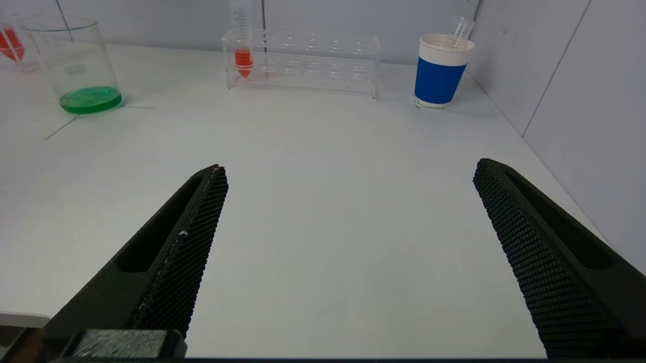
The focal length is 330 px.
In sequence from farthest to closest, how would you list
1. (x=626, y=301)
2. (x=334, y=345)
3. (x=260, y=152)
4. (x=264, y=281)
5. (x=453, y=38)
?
1. (x=453, y=38)
2. (x=260, y=152)
3. (x=264, y=281)
4. (x=334, y=345)
5. (x=626, y=301)

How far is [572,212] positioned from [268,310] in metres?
0.316

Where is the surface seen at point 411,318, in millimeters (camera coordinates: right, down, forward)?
(60, 93, 230)

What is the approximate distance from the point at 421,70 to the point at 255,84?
0.258 meters

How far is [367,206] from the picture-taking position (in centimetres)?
31.8

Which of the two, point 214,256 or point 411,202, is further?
point 411,202

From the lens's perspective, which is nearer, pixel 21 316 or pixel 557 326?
pixel 557 326

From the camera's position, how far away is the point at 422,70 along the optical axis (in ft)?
1.571

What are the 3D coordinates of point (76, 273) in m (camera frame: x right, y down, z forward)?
(-0.186, 0.066, 0.243)

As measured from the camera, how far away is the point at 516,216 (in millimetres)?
99

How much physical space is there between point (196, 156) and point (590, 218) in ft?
1.365

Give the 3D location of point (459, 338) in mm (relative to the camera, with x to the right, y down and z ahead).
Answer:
(90, 103, 219)

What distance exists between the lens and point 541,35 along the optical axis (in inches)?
16.46

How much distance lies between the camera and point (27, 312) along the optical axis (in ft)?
0.713

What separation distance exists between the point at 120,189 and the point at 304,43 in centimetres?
46.8

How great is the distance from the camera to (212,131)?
1.354 ft

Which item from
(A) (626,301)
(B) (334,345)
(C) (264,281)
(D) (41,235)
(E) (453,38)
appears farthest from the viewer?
(E) (453,38)

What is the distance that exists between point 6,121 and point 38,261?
27.3 centimetres

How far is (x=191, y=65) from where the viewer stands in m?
0.589

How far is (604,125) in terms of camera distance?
0.312 m

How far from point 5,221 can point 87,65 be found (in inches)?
8.52

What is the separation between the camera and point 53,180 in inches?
12.74

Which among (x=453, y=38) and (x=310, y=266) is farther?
(x=453, y=38)
